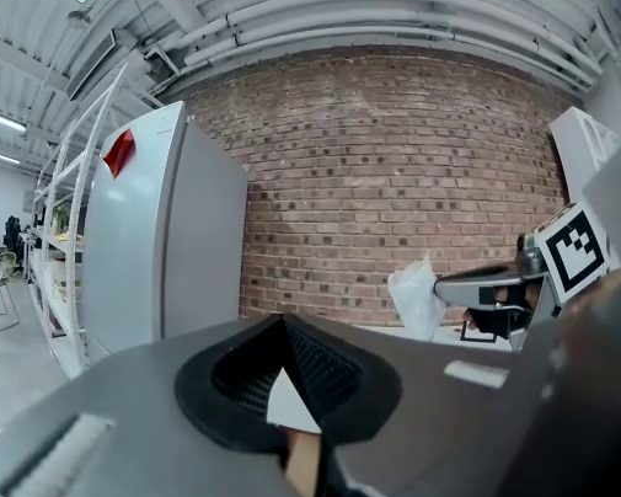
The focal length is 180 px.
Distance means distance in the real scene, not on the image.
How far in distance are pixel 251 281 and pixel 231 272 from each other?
17.7cm

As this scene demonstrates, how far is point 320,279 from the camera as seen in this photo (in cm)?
93.0

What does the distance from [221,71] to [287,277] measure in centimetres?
180.9

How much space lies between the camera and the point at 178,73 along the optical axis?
3.073ft

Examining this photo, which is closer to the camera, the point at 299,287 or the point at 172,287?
the point at 172,287

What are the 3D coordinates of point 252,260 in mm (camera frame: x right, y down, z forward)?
(-314, 68, 983)

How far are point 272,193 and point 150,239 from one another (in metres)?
0.693

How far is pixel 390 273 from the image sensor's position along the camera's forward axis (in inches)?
34.76

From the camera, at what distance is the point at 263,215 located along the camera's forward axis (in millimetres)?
977

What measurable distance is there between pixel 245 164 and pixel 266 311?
0.871 metres

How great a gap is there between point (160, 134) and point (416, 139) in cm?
117.4

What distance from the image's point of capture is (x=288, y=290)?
95.3 cm

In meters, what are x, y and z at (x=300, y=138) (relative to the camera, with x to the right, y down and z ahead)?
(-0.044, -0.633, 0.959)

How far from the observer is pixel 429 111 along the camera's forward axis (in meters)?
0.858

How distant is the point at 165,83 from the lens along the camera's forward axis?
0.989 m

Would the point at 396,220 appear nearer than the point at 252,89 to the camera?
Yes

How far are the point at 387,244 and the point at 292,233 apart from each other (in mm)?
480

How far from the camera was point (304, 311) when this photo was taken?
0.940 meters

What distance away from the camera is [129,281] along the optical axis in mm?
379

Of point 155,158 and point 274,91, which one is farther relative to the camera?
point 274,91

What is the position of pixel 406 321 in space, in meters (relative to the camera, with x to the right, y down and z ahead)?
(0.116, 0.089, 0.212)
